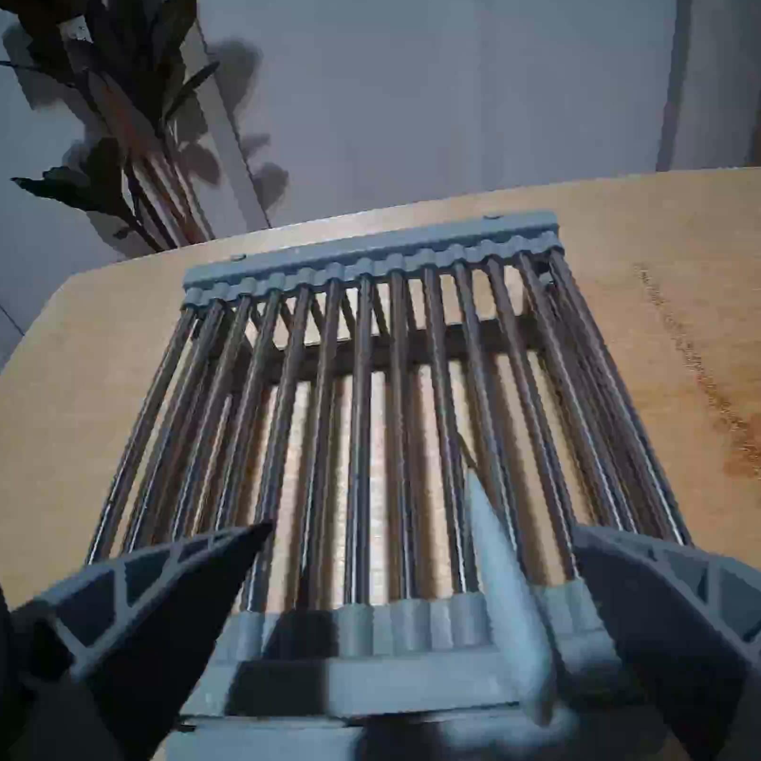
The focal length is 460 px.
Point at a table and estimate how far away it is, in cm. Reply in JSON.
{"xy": [44, 393], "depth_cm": 35.1}
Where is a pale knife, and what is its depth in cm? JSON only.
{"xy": [505, 604], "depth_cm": 9.9}
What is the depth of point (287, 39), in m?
1.177
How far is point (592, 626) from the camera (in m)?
0.117
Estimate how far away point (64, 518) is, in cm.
26.7
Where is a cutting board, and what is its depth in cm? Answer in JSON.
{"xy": [747, 330], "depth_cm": 26.7}
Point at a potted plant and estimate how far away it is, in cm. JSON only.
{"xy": [119, 100], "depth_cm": 100.2}
